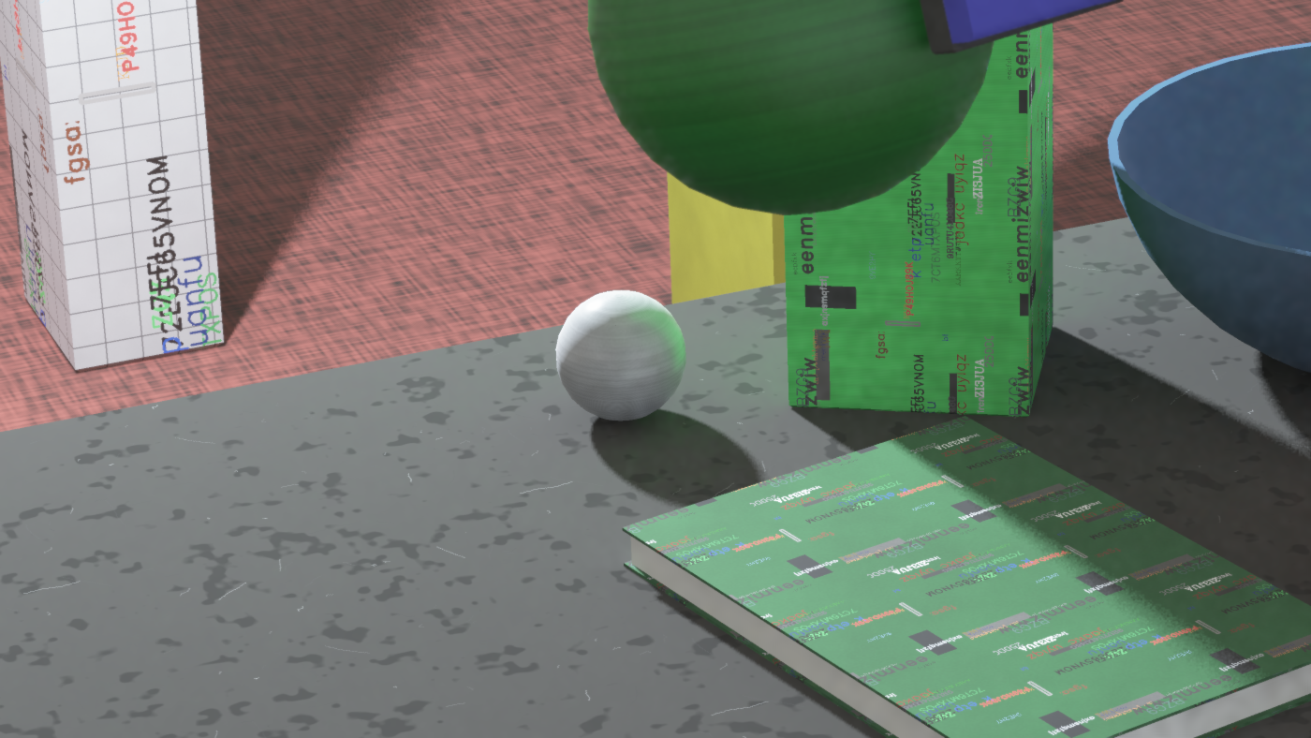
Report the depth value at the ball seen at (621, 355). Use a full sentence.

The scene depth at the ball seen at (621, 355) is 1.39m.

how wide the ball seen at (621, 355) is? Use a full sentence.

The breadth of the ball seen at (621, 355) is about 0.04m.

